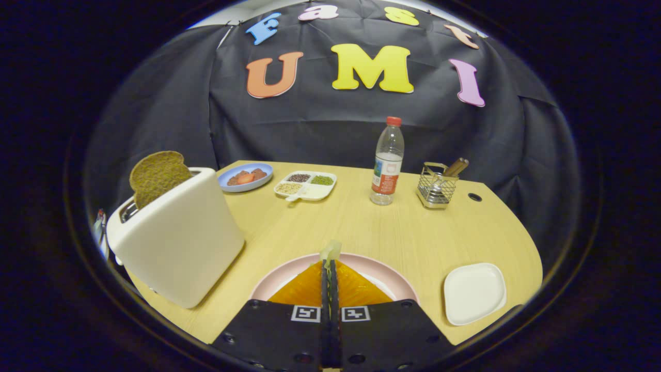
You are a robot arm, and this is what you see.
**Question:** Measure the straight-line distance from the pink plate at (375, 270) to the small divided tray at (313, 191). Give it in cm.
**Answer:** Approximately 28.3 cm.

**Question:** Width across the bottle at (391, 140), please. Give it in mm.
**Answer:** Somewhere near 58 mm.

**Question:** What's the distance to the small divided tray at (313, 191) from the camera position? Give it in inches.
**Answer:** Depth: 16.9 in.

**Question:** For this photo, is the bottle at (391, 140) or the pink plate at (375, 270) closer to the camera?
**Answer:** The pink plate is nearer.

